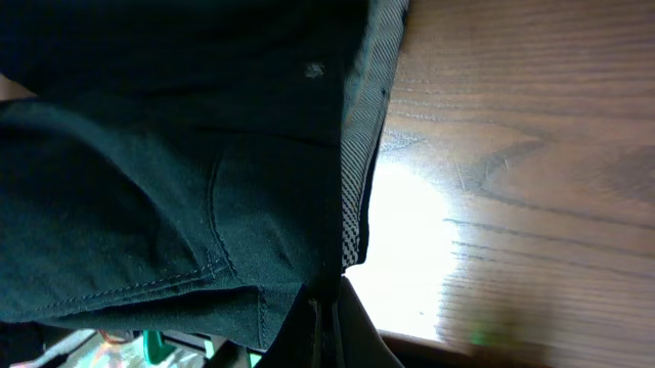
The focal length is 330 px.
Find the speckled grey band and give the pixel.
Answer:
(360, 184)

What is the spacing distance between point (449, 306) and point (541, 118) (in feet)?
0.553

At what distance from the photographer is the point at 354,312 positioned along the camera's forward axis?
0.075m

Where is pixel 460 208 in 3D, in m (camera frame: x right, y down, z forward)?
(0.107, 0.020, 0.261)

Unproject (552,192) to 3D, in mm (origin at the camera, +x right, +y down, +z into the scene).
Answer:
(163, 7, 235)

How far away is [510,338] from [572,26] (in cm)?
24.0

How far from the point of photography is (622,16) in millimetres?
197

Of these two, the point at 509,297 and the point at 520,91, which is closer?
the point at 520,91

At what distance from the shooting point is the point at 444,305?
0.288 metres

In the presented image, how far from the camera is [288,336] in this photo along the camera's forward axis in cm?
6.5

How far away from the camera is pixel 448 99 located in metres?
0.244

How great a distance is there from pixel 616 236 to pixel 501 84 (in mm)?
133

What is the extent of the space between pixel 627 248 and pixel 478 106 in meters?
0.142

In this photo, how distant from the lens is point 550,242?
0.245 m

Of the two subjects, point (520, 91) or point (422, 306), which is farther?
point (422, 306)

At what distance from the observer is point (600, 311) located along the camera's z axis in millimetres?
245

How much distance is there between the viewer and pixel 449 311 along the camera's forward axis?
28.8 centimetres

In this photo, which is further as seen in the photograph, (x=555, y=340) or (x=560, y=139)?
(x=555, y=340)
